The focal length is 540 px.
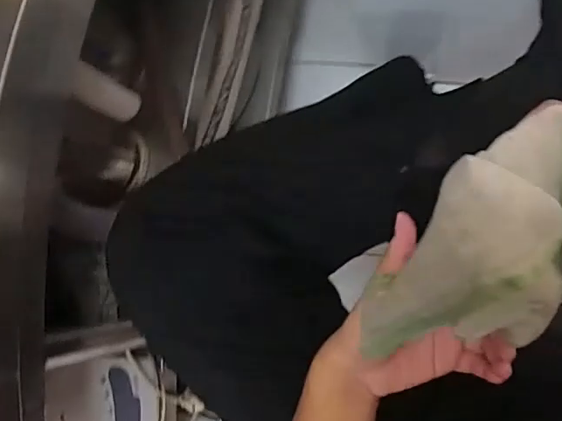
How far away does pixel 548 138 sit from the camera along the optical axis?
0.23 meters

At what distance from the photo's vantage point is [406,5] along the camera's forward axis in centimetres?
97.3

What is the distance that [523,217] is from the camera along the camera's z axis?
224mm

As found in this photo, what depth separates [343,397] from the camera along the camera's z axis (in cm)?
37.3

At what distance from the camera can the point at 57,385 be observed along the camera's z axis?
517 mm

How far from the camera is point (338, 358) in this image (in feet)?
1.24

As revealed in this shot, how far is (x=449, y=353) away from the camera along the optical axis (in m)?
0.38

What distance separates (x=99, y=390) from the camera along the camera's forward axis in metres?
0.57

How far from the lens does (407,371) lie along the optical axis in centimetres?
38.2
